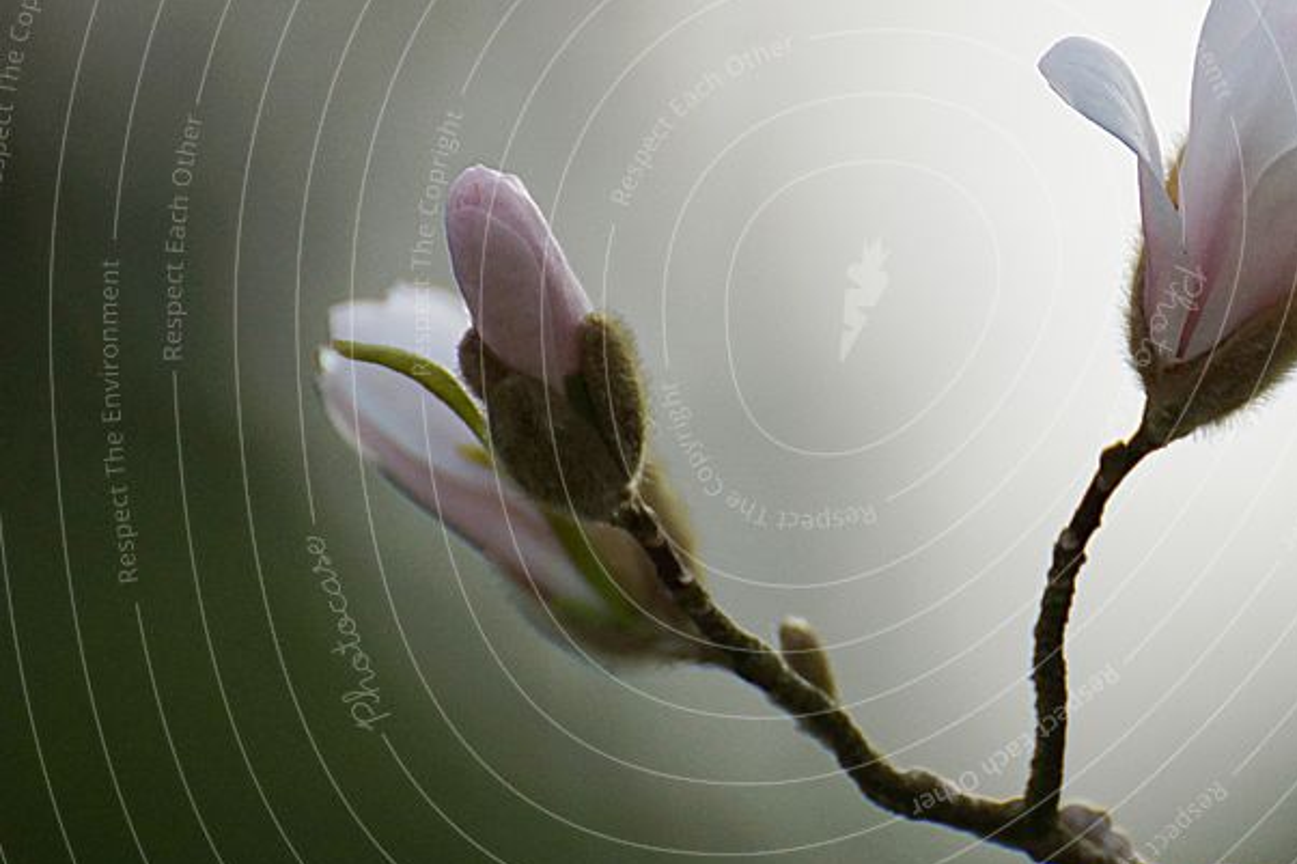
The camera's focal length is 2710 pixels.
Depth of the pink-tinged petal @ [436, 442] from the viewer? Round it. 29 cm
